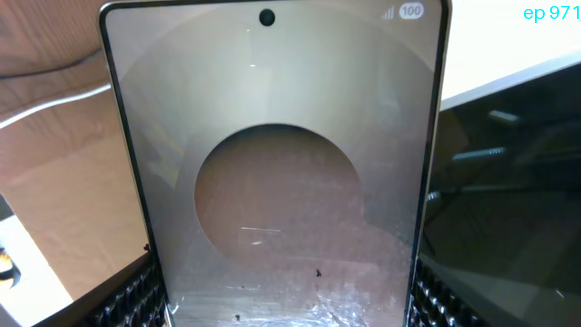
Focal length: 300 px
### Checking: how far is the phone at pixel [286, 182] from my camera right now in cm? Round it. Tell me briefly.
The depth is 8 cm.

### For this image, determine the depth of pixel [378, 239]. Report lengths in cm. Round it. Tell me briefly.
About 8 cm.

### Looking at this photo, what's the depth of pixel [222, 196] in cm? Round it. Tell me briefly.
It's roughly 8 cm from the lens.

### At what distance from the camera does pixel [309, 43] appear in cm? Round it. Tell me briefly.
I'd estimate 7 cm.

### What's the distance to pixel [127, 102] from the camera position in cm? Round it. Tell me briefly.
Depth: 7 cm.

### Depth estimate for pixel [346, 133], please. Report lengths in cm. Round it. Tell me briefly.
Maybe 7 cm.

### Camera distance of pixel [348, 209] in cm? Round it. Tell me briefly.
About 8 cm.

